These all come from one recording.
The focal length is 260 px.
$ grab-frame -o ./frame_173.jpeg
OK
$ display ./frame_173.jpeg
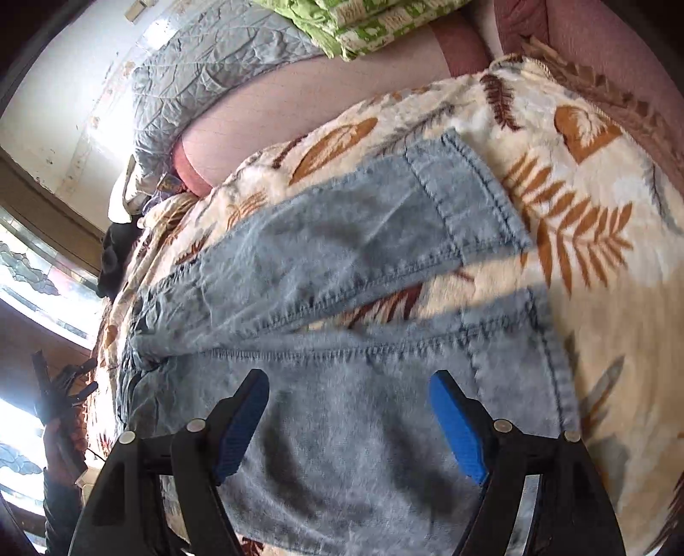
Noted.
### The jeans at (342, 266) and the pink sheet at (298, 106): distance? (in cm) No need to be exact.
About 43 cm.

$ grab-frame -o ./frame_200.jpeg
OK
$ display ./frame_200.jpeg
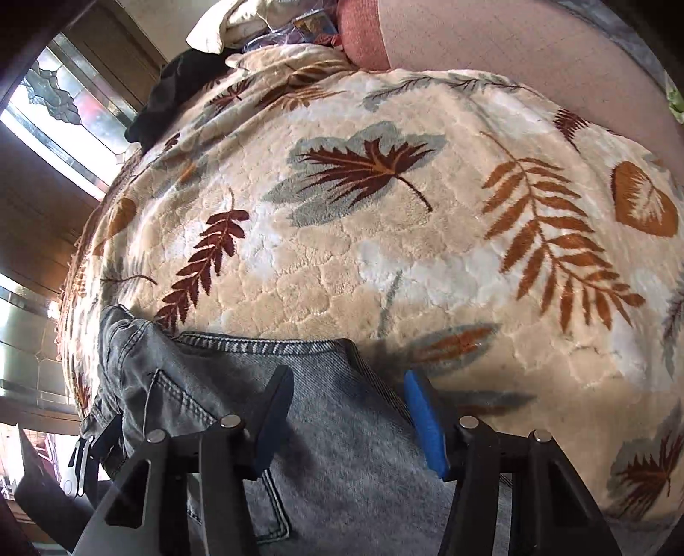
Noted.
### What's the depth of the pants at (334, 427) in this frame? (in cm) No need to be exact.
About 13 cm.

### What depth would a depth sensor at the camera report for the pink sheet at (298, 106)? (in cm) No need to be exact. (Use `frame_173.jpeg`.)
About 42 cm.

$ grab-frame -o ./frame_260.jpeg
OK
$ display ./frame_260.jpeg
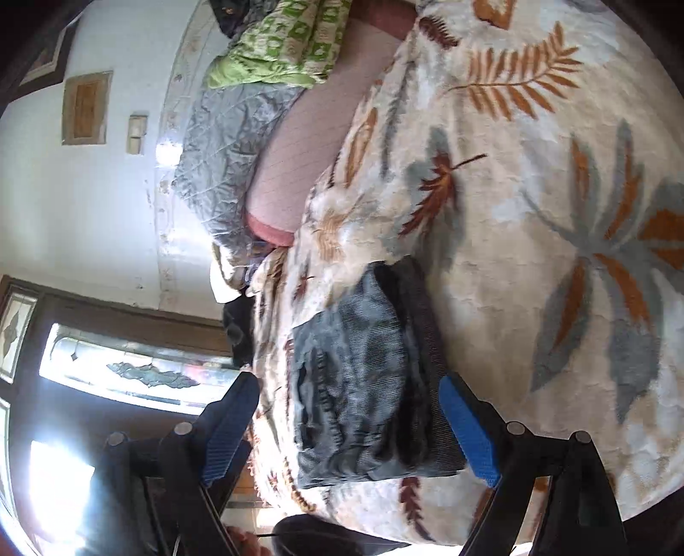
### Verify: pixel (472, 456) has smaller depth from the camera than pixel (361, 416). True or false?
True.

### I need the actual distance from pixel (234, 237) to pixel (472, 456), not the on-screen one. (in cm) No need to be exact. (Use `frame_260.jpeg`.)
About 87 cm.

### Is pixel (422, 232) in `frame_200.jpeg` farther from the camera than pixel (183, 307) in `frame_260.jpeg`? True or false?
False.

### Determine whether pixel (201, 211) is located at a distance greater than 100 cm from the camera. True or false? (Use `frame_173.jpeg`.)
False.

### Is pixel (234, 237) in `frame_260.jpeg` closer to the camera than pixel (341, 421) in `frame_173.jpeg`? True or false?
False.

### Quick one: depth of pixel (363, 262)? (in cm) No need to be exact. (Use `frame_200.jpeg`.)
About 18 cm.

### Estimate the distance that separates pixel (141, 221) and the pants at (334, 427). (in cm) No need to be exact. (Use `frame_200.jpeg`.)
About 37 cm.

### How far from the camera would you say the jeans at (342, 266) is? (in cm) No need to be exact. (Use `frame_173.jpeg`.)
About 22 cm.

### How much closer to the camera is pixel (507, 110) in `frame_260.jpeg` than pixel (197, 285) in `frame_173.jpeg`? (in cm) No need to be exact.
18 cm.

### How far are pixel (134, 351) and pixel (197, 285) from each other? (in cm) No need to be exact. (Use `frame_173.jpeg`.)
About 17 cm.

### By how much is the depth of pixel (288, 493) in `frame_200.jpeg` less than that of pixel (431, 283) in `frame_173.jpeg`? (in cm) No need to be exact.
7 cm.

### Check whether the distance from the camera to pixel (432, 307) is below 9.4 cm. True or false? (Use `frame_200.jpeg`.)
False.

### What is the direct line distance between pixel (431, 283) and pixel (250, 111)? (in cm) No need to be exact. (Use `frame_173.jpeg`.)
About 53 cm.

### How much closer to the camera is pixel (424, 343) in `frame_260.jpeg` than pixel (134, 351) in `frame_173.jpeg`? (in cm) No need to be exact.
13 cm.

